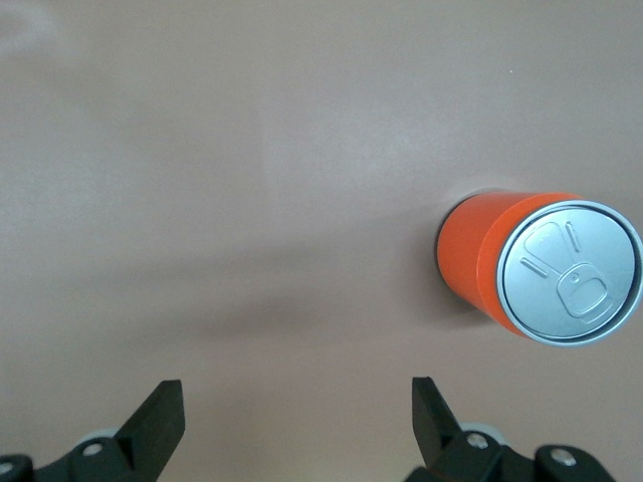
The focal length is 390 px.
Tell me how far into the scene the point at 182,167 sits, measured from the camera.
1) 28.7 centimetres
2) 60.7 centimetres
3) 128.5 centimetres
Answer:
2)
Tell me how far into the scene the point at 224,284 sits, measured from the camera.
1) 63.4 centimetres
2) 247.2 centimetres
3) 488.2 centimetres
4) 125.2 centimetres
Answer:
1)
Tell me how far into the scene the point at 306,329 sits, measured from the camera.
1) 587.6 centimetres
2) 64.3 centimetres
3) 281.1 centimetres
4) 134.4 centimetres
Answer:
2)
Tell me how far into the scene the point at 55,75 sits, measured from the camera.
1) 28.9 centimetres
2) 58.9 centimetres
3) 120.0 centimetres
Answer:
2)
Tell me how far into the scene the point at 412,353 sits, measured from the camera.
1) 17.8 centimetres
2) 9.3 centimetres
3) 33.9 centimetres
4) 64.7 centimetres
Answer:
4)
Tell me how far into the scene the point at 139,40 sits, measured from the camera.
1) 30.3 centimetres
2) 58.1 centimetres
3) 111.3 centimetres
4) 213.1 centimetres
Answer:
2)
